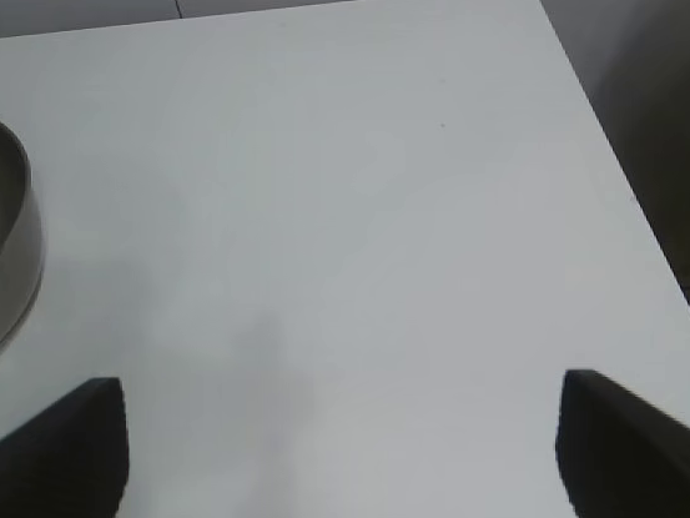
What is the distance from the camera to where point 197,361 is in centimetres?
38.8

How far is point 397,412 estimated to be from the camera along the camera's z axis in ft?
1.179

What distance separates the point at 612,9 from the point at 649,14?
4.6cm

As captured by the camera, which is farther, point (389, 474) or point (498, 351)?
point (498, 351)

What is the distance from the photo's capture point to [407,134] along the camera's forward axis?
521 mm

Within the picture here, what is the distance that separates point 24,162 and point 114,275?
0.092 m

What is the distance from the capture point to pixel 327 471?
0.339 meters

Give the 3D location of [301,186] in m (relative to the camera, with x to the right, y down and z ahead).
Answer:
(-0.033, -0.055, 0.486)

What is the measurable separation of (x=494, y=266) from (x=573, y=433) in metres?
0.316

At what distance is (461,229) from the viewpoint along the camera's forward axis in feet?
1.471

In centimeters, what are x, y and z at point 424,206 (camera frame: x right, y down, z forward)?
(5.8, -3.8, 46.5)

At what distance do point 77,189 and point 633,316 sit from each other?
0.406 m

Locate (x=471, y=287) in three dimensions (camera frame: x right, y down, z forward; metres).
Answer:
(0.081, 0.019, 0.415)

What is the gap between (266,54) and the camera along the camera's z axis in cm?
61.1

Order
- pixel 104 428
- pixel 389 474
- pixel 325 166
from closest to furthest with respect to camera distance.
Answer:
1. pixel 104 428
2. pixel 389 474
3. pixel 325 166

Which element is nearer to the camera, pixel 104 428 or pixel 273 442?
pixel 104 428

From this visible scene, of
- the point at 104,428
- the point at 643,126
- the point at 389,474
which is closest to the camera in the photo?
the point at 104,428

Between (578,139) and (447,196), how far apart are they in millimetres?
121

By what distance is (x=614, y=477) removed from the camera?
0.337ft

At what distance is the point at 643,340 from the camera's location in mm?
383

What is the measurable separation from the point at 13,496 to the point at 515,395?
0.317m

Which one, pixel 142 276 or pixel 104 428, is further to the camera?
pixel 142 276

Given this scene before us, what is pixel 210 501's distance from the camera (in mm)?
332
